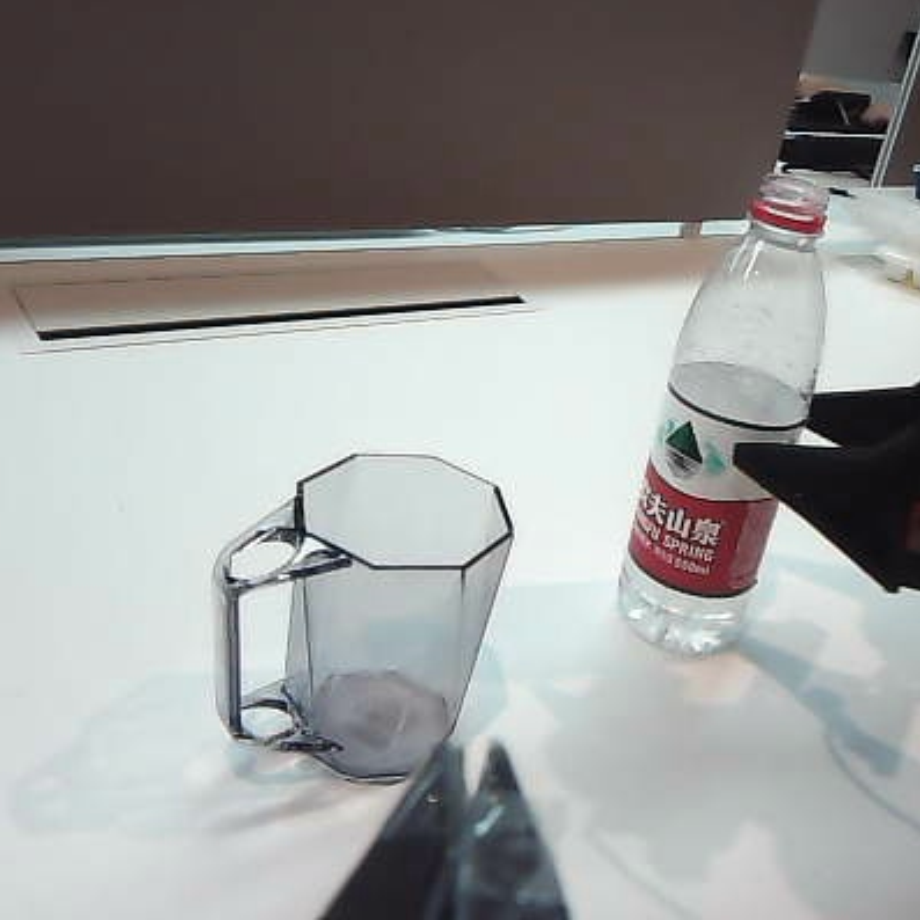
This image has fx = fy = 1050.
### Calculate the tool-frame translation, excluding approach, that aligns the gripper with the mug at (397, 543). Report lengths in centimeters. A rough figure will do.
6cm to the left and 18cm down.

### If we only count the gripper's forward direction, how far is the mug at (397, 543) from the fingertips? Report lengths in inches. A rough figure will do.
About 10in.

